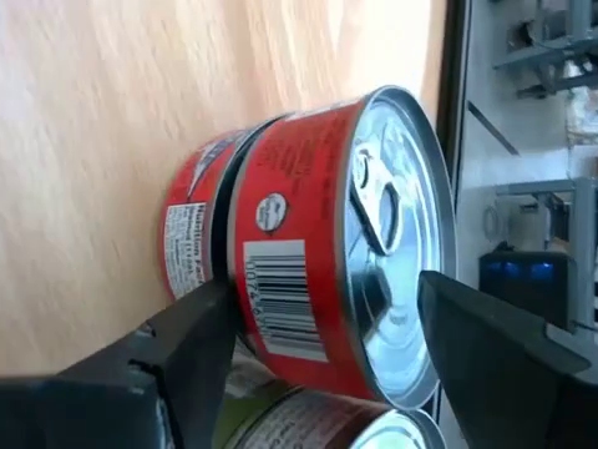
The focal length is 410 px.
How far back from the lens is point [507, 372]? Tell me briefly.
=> Looks like 7.1 centimeters.
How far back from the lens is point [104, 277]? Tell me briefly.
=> Looks like 12.2 centimeters.
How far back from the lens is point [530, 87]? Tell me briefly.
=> Looks like 325.6 centimeters.
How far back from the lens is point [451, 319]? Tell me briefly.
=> Looks like 8.9 centimeters.
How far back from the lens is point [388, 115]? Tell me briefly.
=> Looks like 11.5 centimeters.
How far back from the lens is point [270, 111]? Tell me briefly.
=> Looks like 17.1 centimeters.
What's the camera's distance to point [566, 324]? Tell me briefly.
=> Close to 223.6 centimeters.
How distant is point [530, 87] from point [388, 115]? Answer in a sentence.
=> They're about 376.4 centimeters apart.
